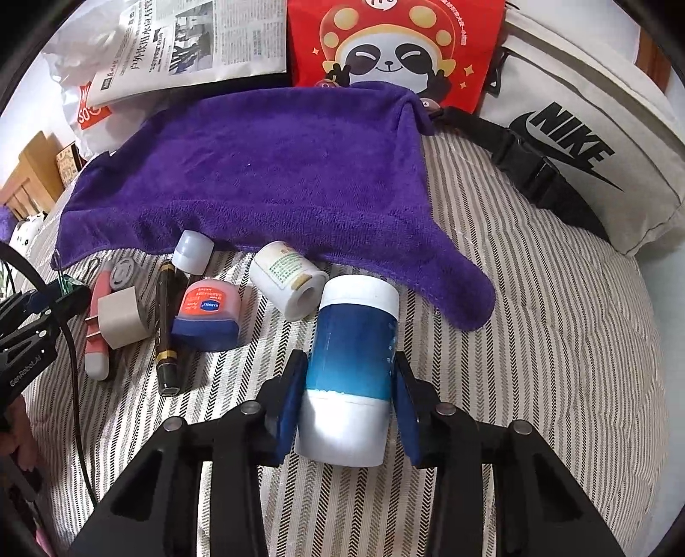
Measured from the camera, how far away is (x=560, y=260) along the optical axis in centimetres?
16.4

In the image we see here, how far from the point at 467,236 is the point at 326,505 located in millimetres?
183

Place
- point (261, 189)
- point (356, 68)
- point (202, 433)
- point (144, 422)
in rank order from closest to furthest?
1. point (202, 433)
2. point (144, 422)
3. point (261, 189)
4. point (356, 68)

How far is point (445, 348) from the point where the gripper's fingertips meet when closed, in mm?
50

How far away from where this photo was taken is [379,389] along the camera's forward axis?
0.091 meters

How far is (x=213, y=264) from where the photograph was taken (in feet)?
0.495

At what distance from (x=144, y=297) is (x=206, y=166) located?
0.439ft

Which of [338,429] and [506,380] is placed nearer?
[338,429]

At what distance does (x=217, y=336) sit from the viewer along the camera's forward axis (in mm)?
115

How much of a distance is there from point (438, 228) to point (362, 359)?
0.072 metres

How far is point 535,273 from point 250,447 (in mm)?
197

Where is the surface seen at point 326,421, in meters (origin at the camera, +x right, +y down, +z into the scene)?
(-0.007, 0.044, 0.082)

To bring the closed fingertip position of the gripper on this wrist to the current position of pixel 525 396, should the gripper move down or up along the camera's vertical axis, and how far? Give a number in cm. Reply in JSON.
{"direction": "down", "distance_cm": 2.2}

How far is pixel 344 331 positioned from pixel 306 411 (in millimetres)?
33

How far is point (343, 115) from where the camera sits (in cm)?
23.3

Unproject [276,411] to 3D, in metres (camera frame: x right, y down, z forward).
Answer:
(-0.023, 0.038, 0.075)

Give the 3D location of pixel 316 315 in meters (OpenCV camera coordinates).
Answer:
(-0.017, 0.013, 0.137)

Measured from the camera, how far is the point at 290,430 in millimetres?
75

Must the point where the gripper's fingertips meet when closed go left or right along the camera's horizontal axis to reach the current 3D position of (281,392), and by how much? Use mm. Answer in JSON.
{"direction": "left", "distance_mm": 24}

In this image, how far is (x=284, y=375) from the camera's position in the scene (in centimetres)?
9.4

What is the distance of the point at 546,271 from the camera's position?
15.8 cm

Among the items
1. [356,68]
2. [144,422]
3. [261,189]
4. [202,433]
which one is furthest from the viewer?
[356,68]

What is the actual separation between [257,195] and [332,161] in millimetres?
68

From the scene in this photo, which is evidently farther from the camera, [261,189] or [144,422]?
[261,189]

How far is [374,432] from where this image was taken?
0.275 ft

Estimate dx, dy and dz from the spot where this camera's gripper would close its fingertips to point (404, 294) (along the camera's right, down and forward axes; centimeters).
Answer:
(3.0, -3.5, 1.4)
